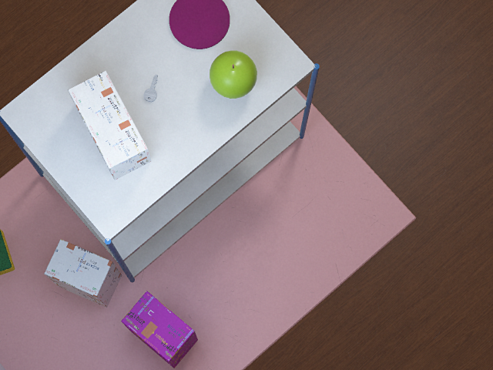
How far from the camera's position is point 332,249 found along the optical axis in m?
2.02

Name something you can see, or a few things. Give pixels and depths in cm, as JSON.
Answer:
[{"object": "key", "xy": [151, 91], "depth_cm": 166.8}]

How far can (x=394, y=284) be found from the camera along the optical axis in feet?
9.40

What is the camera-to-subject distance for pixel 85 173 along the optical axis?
164.5cm

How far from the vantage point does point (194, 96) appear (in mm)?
1671

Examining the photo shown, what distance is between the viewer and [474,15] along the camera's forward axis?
3022 mm

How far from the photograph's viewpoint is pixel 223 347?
6.506ft

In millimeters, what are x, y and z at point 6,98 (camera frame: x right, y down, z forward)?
(-612, -221, 2962)

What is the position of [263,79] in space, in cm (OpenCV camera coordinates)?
(2.4, -15.2, 167.7)

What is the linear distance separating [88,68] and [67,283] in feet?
1.22

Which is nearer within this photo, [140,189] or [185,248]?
[140,189]

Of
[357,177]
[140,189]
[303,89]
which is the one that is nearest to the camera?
[140,189]

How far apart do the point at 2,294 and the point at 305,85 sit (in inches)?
47.86

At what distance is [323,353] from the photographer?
2.83 metres

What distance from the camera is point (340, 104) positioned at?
2.97 m

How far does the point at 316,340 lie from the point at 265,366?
141 millimetres

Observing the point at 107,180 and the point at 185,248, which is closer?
the point at 107,180

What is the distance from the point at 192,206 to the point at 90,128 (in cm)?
46.9
